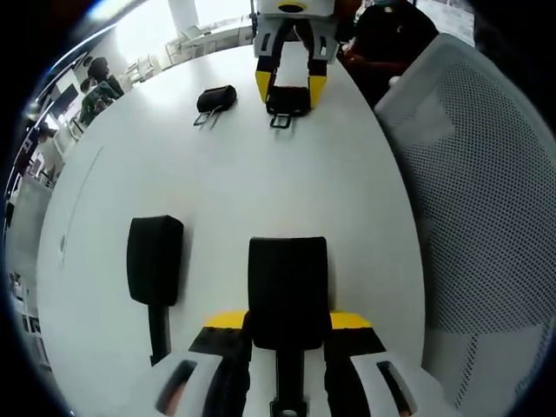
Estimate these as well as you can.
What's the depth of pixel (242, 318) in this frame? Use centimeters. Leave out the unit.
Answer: 8.7
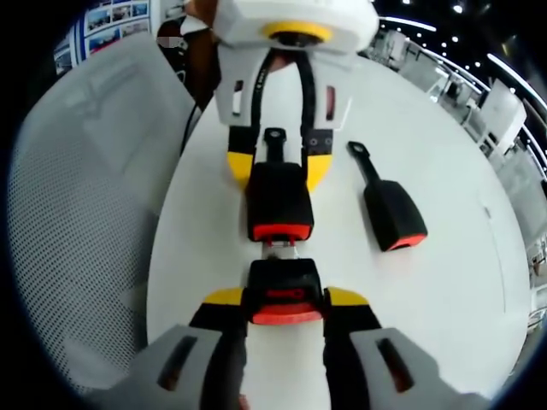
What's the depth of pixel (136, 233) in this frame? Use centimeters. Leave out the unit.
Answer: 14.3
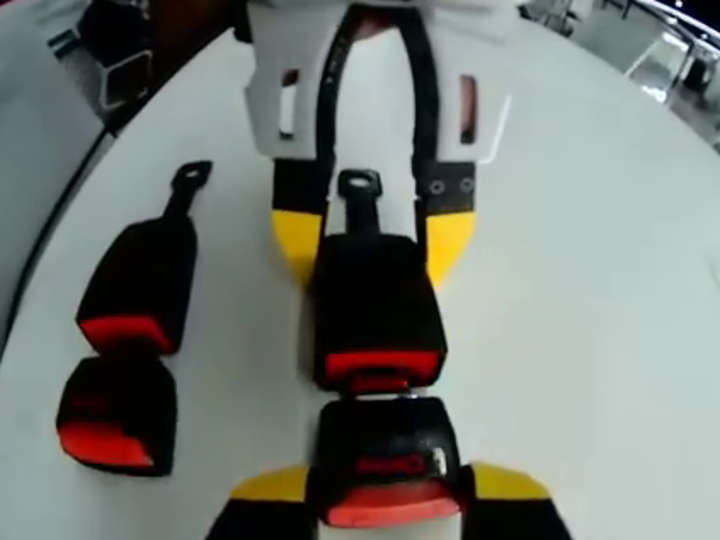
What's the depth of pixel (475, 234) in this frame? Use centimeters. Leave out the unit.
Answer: 21.1
